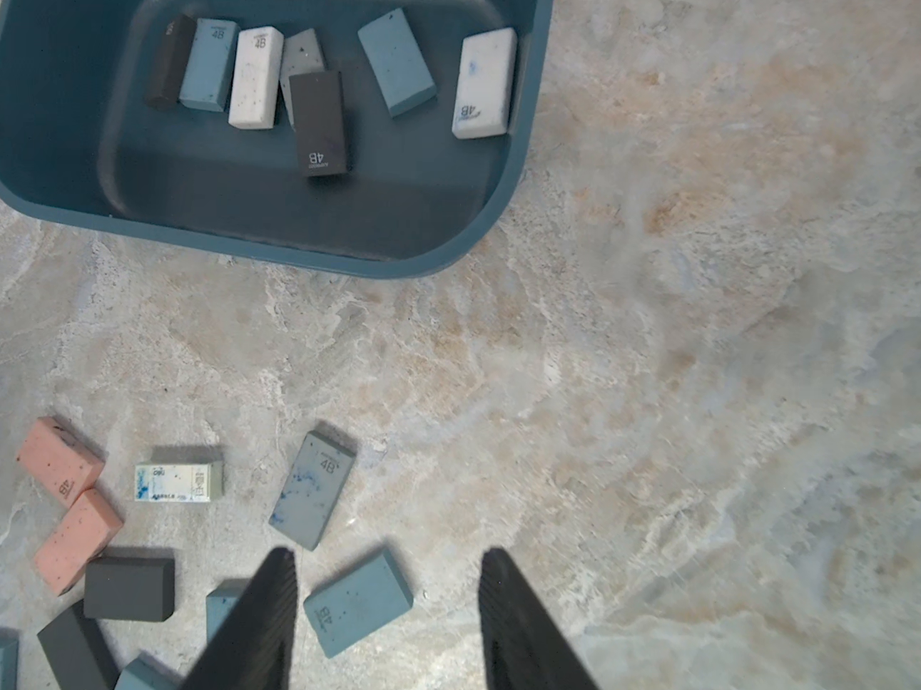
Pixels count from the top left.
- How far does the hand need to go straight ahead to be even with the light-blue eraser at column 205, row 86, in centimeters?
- Roughly 21.4cm ahead of the tips.
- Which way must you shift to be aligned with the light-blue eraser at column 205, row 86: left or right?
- Should be left.
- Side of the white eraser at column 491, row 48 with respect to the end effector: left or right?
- That's right.
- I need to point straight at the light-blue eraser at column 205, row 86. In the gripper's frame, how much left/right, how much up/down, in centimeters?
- It's 10.1cm to the left and 6.9cm up.
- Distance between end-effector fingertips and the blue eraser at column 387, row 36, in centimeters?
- Looks like 22.5cm.
